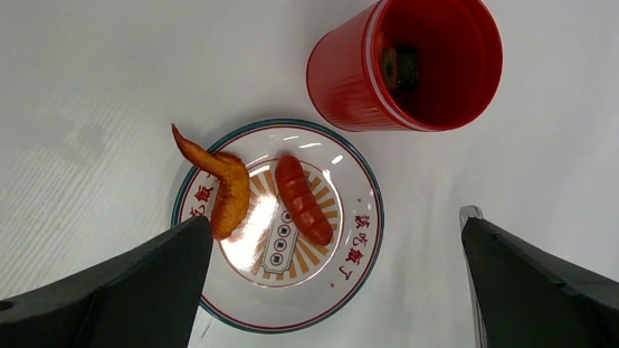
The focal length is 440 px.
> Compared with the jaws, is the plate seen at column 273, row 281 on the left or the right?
My answer: left.
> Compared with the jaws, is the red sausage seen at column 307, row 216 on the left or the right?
My answer: left.
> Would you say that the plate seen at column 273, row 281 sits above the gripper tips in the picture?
No.
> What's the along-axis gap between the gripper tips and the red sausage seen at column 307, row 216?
The red sausage seen at column 307, row 216 is 0.148 metres ahead.
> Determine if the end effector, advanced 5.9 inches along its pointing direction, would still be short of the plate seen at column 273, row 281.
No
